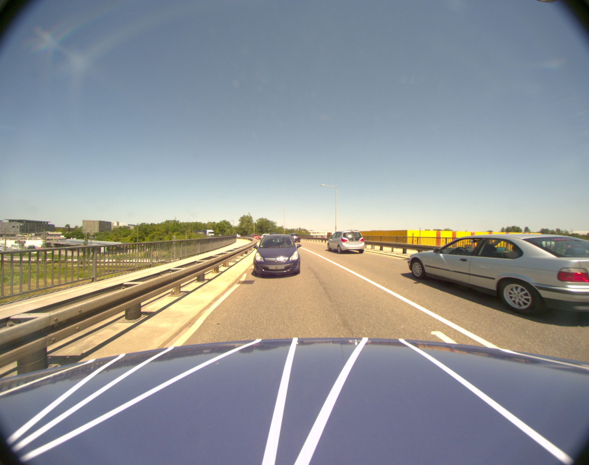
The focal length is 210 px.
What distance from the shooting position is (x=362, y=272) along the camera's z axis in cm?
828

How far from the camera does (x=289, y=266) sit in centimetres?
694

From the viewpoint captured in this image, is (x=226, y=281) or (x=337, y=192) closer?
(x=226, y=281)

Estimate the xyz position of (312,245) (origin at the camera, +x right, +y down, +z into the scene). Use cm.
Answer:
(211, 128, 2547)

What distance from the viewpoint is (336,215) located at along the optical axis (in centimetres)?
3202

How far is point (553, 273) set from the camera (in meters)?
3.11

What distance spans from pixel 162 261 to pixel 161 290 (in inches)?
236

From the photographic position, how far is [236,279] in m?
7.23

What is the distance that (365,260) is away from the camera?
1159 centimetres

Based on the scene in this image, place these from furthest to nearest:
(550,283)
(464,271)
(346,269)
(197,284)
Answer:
1. (346,269)
2. (197,284)
3. (464,271)
4. (550,283)

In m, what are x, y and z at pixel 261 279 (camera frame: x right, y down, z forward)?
(-1.24, 1.63, 7.55)

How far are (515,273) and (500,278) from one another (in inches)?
11.3

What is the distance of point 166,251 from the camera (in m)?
8.98

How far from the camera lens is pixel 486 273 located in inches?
159

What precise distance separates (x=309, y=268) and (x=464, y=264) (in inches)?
226

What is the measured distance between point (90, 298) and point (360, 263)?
1000cm

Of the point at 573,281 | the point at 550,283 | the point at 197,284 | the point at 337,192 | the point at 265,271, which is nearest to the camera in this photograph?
the point at 573,281

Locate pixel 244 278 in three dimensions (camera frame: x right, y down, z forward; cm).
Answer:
(-186, 159, 749)

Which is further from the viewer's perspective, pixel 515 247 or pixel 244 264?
pixel 244 264

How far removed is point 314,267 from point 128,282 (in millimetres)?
6759

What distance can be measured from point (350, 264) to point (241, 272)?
518cm

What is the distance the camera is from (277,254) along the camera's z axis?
7340mm

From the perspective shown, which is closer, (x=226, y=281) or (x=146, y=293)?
(x=146, y=293)
